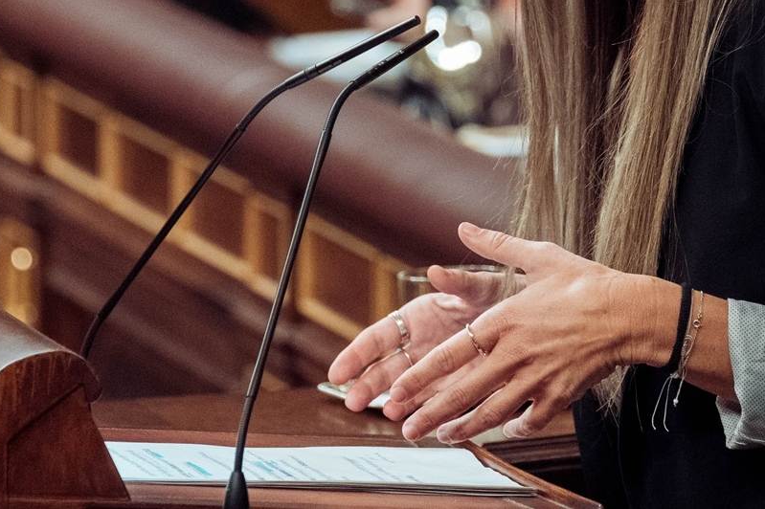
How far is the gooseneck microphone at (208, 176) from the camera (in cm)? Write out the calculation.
Edge pixels: (414, 17), (81, 350)
Actual size across the line of sight ≈ 28.2 cm
Apparent size = √((414 - 81)² + (350 - 17)²) = 471 px
Focal length ≈ 11400 px
Depth = focal length · actual size / apparent size = 11400 · 28.2 / 471 = 682.5 cm
